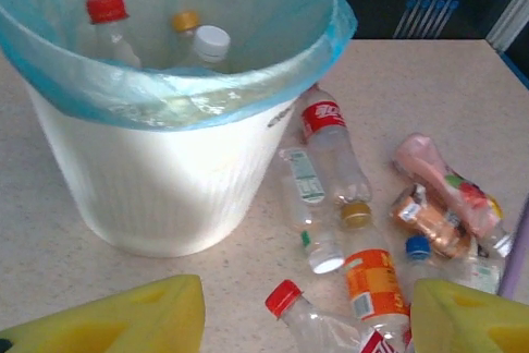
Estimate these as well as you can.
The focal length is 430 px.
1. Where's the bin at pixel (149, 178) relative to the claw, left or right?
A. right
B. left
B
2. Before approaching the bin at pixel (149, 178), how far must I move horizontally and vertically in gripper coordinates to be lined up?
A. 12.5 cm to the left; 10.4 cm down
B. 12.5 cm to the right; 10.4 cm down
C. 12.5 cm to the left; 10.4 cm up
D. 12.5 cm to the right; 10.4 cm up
A
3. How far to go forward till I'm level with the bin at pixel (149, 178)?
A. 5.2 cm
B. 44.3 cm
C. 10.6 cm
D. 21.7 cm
D
